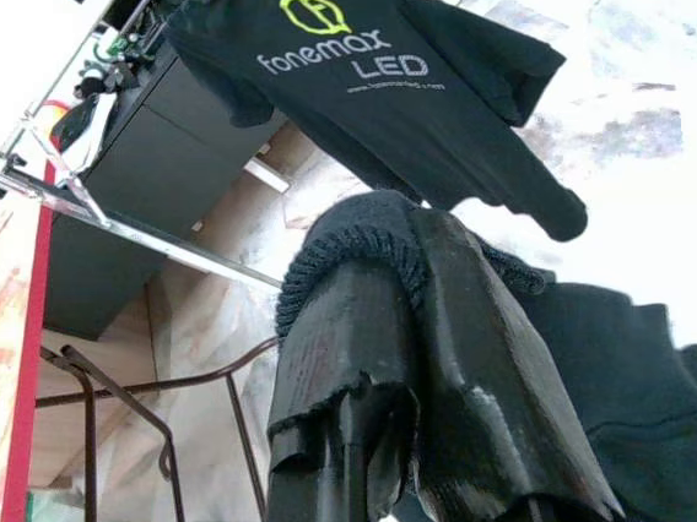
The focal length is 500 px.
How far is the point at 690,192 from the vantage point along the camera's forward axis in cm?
83.2

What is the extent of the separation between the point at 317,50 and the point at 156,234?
1.163 feet

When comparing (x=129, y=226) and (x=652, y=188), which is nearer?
(x=129, y=226)

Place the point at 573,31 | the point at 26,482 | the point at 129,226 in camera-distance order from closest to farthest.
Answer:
the point at 26,482 < the point at 129,226 < the point at 573,31

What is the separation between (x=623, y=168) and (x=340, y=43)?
2.108 feet

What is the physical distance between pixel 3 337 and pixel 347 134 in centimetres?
55.4

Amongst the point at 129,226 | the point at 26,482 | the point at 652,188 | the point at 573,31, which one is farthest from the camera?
the point at 573,31

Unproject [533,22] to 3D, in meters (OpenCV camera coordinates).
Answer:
(0.458, -0.592, 1.202)

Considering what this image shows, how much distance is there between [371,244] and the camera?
0.07 m

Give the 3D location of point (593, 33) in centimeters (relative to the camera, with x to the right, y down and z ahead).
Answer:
(54.2, -50.4, 107.4)

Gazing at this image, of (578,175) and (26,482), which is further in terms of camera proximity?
(578,175)

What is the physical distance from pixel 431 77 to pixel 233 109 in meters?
0.35

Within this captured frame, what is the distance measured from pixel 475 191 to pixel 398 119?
0.598 ft

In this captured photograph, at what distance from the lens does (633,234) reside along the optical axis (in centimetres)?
86.6

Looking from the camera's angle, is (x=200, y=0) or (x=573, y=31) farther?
(x=573, y=31)

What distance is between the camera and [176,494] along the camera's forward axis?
121.9 cm

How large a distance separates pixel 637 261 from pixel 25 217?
1062mm

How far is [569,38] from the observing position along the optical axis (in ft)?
3.65

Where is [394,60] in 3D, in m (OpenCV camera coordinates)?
(0.052, -0.229, 0.557)

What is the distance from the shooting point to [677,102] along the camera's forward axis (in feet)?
2.95

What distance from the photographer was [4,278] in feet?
2.60

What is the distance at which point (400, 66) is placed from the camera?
0.56 metres

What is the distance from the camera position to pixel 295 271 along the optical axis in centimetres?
7.8
